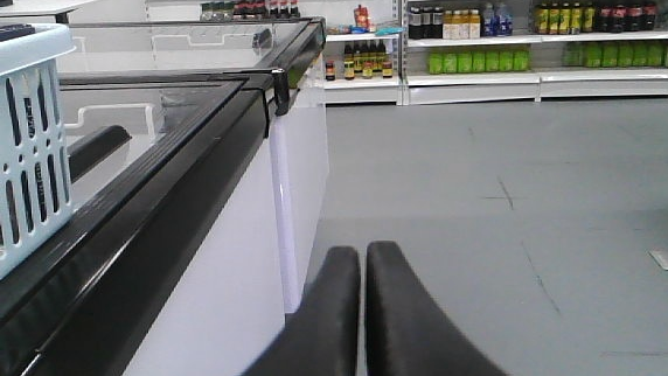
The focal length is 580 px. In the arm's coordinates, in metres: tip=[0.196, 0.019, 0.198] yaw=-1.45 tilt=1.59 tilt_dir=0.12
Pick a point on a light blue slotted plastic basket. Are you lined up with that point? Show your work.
Light blue slotted plastic basket: at (26, 146)
Spot straight below the gripper: below the image
Offset right in the image ≈ -0.220 m
Offset up in the image ≈ 0.264 m
Image right, in the arm's axes = (cos(yaw), sin(yaw)) = (cos(-1.45), sin(-1.45)) = (0.121, -0.993)
Image up, in the arm's axes = (-sin(yaw), cos(yaw)) = (0.993, 0.121)
Move = offset right × image right + offset up × image up = -0.220 × (0.121, -0.993) + 0.264 × (0.993, 0.121) = (0.236, 0.250) m
Goal = tip + move = (0.196, 0.019) + (0.236, 0.250) = (0.432, 0.269) m
Length of the move = √(0.236² + 0.250²) = 0.344 m
Lined up (within 0.02 m)? 0.344 ≥ 0.02, so no
